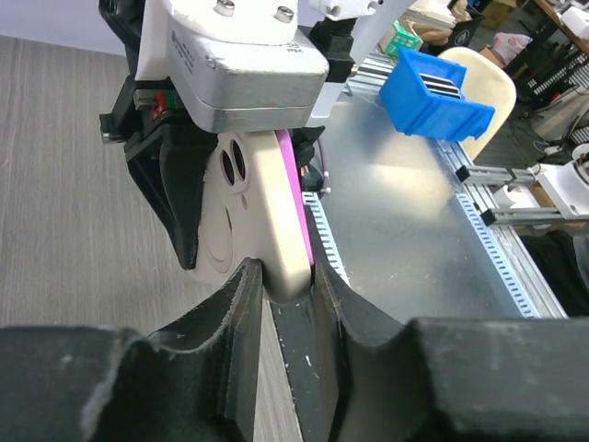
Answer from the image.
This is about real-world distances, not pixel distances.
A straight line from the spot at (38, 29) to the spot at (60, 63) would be 7.3 cm long.
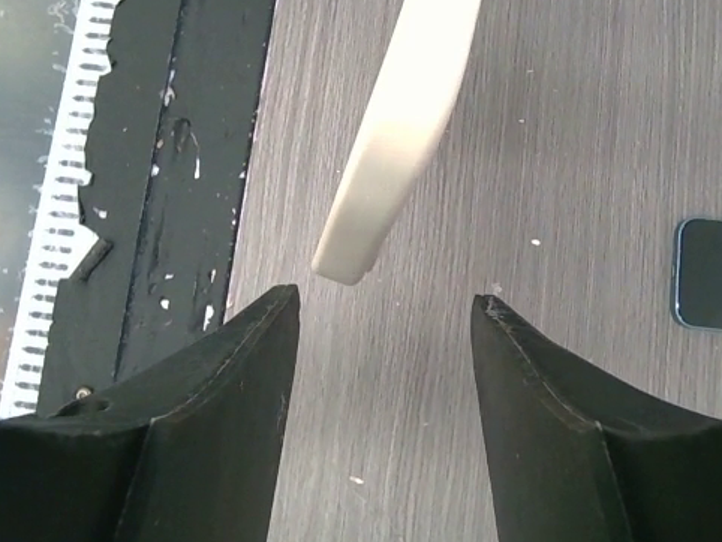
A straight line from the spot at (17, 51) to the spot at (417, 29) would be 39.4 cm long.
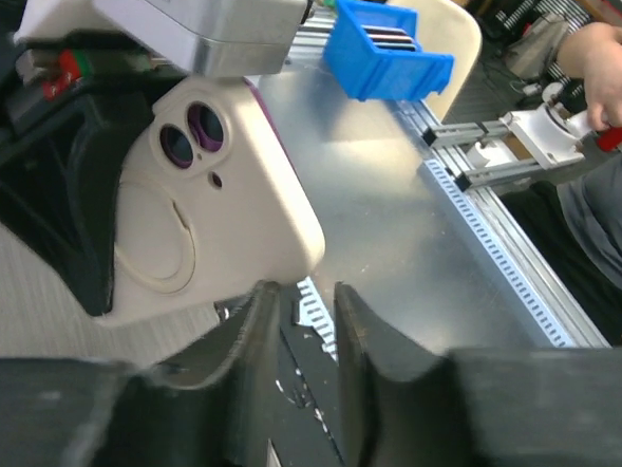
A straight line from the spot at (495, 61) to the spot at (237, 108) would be 385.5 cm long.
